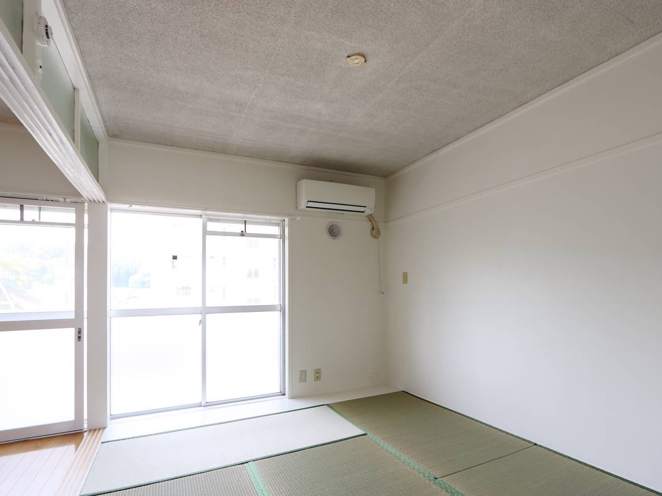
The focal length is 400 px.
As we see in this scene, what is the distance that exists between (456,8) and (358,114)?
1.36 m

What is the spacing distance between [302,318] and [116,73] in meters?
2.95

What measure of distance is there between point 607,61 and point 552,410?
8.04 feet

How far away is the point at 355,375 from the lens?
4.80 metres

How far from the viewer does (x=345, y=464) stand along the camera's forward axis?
111 inches

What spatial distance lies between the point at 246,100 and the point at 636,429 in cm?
346

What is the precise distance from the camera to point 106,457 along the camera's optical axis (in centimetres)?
301

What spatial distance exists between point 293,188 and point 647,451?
3813mm

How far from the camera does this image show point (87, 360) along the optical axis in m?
3.66

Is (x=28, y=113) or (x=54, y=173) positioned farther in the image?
(x=54, y=173)

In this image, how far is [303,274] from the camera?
4610 mm

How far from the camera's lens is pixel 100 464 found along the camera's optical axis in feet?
9.51

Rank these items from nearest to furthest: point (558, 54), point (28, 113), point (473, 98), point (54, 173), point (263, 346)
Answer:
point (28, 113) < point (558, 54) < point (473, 98) < point (54, 173) < point (263, 346)

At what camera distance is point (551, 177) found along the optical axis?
2941 mm

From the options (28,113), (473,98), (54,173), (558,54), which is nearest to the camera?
(28,113)

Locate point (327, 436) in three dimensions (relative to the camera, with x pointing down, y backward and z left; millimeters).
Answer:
(1583, -3329, 28)

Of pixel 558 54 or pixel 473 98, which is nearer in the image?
pixel 558 54

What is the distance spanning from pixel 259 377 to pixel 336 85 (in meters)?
3.24

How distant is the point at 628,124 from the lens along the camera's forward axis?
8.01ft

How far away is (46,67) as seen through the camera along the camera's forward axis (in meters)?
1.90

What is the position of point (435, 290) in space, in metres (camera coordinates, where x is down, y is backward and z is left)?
(0.45, -4.17, -1.12)

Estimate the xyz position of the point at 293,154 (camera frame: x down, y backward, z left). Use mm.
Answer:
(-1024, -4324, 407)
